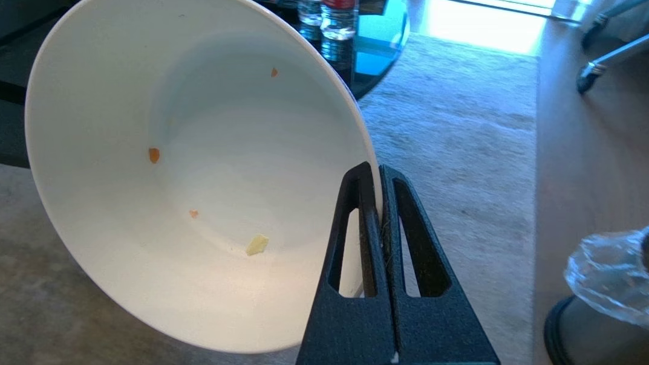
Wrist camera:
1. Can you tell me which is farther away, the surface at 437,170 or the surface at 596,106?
surface at 596,106
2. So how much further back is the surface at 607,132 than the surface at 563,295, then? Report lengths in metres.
0.408
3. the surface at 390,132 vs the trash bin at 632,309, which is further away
surface at 390,132
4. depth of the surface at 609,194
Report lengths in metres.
1.084
